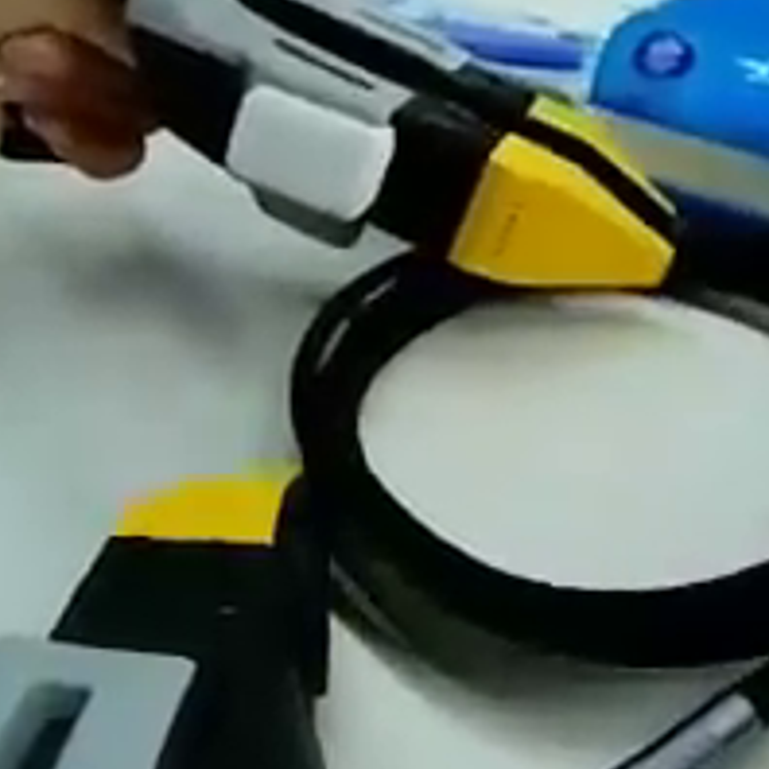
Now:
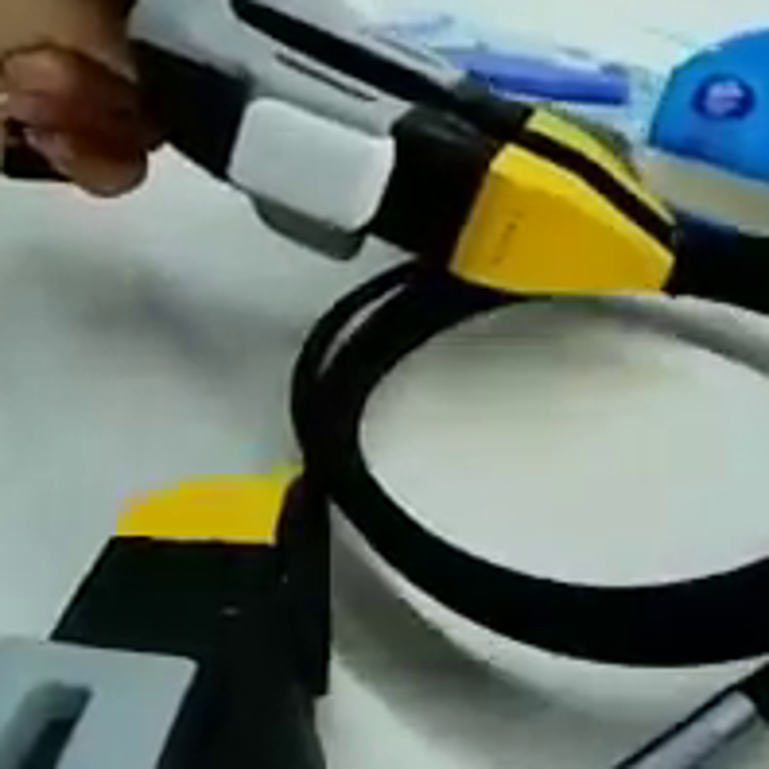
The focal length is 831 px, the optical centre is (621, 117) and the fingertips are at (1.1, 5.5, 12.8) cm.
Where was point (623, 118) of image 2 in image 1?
[573, 81]
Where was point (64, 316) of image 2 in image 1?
[62, 298]
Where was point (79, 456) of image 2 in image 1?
[77, 439]
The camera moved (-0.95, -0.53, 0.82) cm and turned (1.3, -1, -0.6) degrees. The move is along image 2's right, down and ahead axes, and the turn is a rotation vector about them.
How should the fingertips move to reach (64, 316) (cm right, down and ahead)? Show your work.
Same point in image 1: (62, 298)
Lens distortion: too large to triangulate
Estimated depth: about 18.8 cm
Right of the camera: about -15.5 cm
Down from the camera: about 5.5 cm
Offset = (right, down, depth) - fingertips = (-15.5, 5.5, 18.8) - (1.1, 5.5, 12.8) = (-16.6, 0.0, 6.0) cm
Between the fingers? no
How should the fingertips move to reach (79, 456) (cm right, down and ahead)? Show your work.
Same point in image 1: (77, 439)
Lens distortion: too large to triangulate
Estimated depth: about 13.8 cm
Right of the camera: about -11.5 cm
Down from the camera: about 7.2 cm
Offset = (right, down, depth) - fingertips = (-11.5, 7.2, 13.8) - (1.1, 5.5, 12.8) = (-12.6, 1.7, 1.0) cm
Between the fingers? no
